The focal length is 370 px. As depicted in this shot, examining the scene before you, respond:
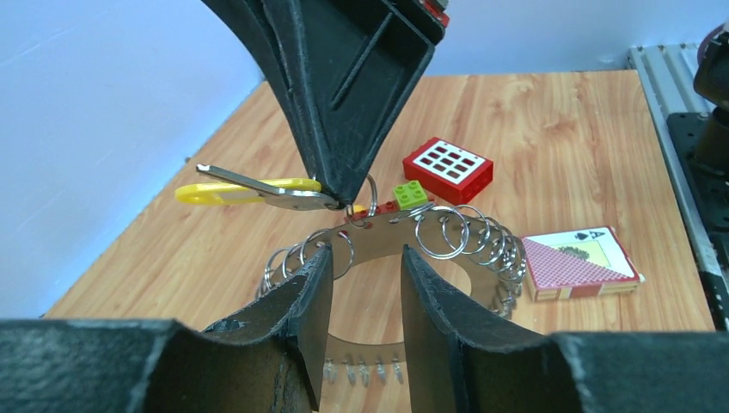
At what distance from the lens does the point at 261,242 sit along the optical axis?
47.8cm

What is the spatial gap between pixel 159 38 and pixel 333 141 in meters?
0.630

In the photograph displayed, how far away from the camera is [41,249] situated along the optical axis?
1.553 ft

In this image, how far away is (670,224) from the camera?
0.381 meters

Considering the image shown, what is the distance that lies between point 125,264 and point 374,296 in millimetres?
352

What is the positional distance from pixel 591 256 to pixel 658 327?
77 millimetres

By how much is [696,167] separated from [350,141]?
462 mm

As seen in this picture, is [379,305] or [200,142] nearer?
[379,305]

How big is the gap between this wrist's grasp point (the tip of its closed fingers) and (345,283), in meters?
0.270

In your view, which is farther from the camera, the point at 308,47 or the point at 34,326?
the point at 308,47

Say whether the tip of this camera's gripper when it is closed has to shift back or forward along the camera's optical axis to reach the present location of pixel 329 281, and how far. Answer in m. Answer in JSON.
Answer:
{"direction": "back", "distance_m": 0.027}

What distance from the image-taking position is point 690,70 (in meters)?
0.555

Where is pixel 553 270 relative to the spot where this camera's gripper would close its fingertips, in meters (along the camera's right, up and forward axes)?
(0.173, -0.040, 0.199)

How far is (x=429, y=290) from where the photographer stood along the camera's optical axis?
99mm

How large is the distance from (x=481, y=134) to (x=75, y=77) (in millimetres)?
566

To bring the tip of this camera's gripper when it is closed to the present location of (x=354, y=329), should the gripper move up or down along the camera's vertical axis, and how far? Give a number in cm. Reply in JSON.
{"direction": "down", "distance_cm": 10.2}

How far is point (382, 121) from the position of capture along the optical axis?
15.0 cm

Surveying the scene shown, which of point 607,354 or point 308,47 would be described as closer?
point 607,354

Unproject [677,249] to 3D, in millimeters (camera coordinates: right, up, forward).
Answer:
(302, -38, 361)

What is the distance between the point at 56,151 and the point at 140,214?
0.134 m

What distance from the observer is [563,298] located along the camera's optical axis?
0.347 m

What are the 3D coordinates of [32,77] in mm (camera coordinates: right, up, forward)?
(-414, 161, 450)

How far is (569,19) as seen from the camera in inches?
24.58

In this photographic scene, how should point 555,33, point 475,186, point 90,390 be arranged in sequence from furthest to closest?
1. point 555,33
2. point 475,186
3. point 90,390

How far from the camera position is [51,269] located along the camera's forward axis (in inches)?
19.10

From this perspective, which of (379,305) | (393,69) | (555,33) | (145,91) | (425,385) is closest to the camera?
(425,385)

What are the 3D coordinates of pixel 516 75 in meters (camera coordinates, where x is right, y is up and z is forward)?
(0.250, 0.232, 0.638)
